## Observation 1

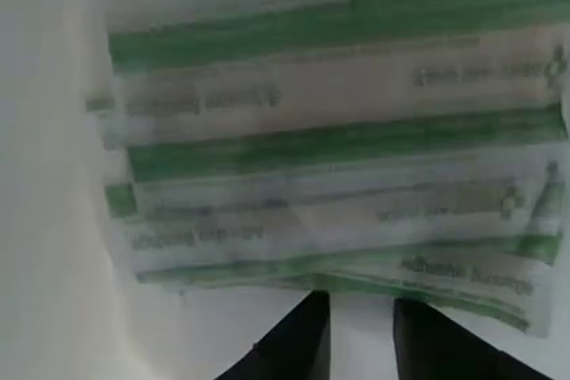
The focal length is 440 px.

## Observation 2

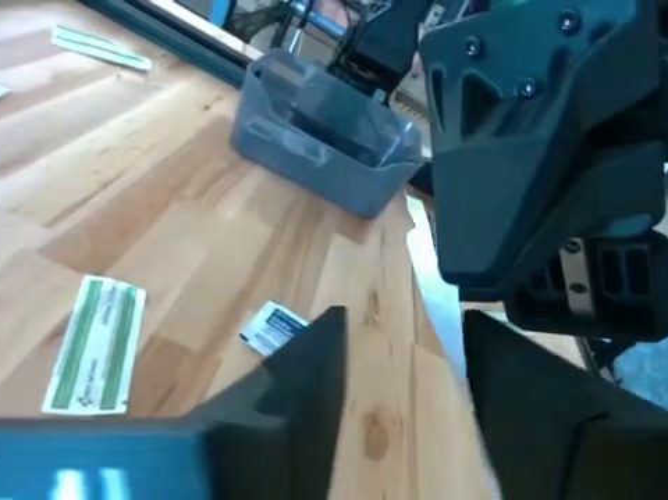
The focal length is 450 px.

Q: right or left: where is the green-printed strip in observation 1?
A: Right.
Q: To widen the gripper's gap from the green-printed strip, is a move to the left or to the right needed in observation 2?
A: Right.
